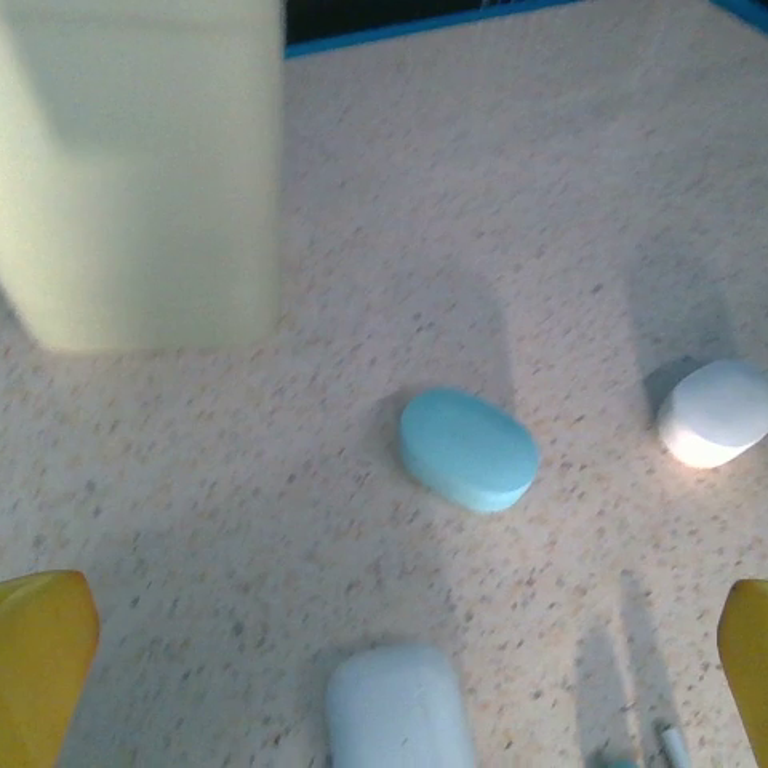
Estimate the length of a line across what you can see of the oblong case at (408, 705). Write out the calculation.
Physical size ≈ 4.5 cm
Edges: (325, 705), (463, 705)
Size in pixels = 463 - 325 = 138 px
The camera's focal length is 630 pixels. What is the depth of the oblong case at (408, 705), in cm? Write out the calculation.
Distance = focal length × physical size / size in pixels = 630 × 4.5 / 138 = 20.5 cm
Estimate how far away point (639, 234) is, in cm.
38.4
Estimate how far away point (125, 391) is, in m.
0.276
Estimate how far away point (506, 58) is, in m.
0.495
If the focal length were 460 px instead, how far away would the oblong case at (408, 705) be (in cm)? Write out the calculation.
Distance = focal length × physical size / size in pixels = 460 × 4.5 / 138 = 15.0 cm
